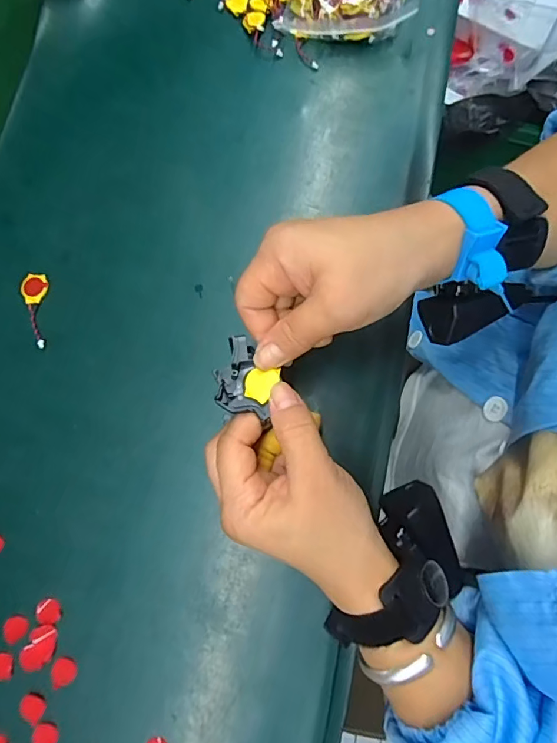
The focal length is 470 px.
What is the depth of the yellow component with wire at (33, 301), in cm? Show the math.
Opposite edges: (43, 274), (39, 349)
True span: about 5.8 cm
Apparent span = sqrt((43 - 39)^2 + (349 - 274)^2) = 75 px
Depth = focal length * true span / apparent span = 470 * 5.8 / 75 = 36.3 cm
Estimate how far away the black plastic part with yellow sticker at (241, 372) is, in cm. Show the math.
Opposite edges: (246, 336), (225, 411)
True span: about 4.6 cm
Apparent span = sqrt((246 - 225)^2 + (411 - 336)^2) = 78 px
Depth = focal length * true span / apparent span = 470 * 4.6 / 78 = 27.7 cm
